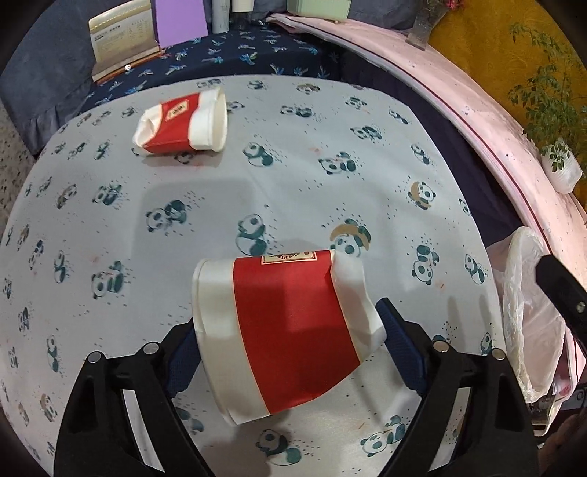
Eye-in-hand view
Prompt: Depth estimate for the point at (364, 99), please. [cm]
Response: 26.7cm

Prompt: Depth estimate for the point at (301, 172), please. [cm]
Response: 18.4cm

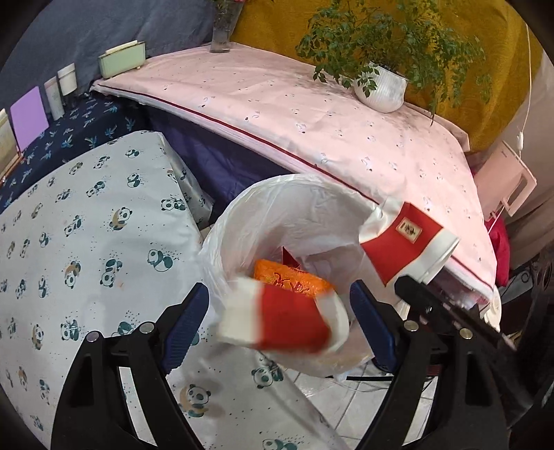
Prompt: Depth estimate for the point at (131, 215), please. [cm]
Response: 22.3cm

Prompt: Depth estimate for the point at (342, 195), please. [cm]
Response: 29.4cm

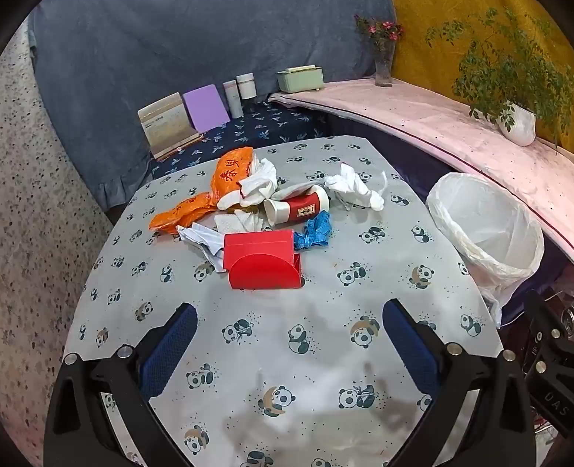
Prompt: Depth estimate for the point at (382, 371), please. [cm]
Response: 17.9cm

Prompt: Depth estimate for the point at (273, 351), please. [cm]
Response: 21.5cm

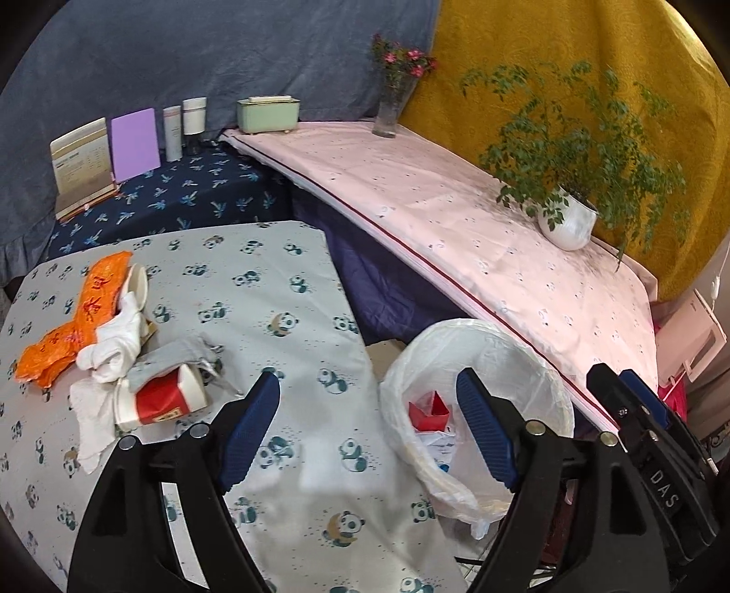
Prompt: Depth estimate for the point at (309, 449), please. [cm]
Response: 21.9cm

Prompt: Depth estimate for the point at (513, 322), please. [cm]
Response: 34.8cm

